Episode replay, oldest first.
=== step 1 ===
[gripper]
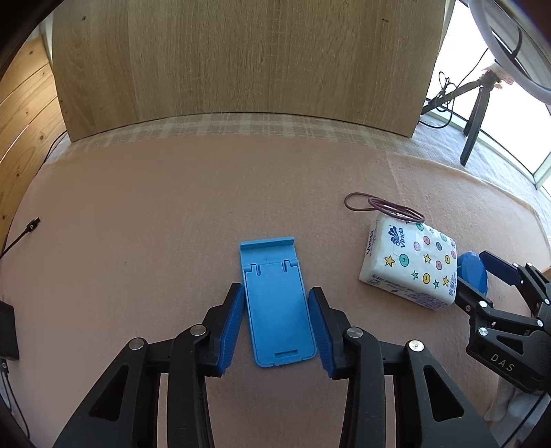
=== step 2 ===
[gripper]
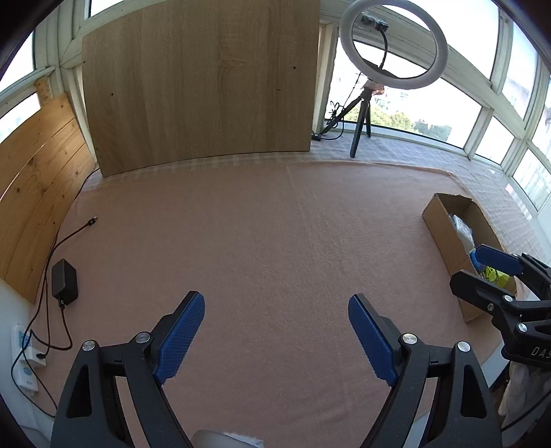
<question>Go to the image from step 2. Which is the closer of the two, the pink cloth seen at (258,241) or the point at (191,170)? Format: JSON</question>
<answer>{"result": "pink cloth seen at (258,241)"}</answer>
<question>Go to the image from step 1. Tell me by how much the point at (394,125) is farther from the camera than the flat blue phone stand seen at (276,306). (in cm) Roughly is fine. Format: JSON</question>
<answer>{"result_cm": 11}</answer>
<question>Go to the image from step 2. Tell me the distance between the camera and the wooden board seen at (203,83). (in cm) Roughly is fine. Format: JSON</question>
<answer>{"result_cm": 34}</answer>
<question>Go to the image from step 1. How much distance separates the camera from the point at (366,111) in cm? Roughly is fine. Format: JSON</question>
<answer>{"result_cm": 22}</answer>
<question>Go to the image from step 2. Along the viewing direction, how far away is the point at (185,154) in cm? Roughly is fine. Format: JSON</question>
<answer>{"result_cm": 43}</answer>
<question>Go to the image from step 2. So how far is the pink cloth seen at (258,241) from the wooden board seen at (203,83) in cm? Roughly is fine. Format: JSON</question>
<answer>{"result_cm": 35}</answer>
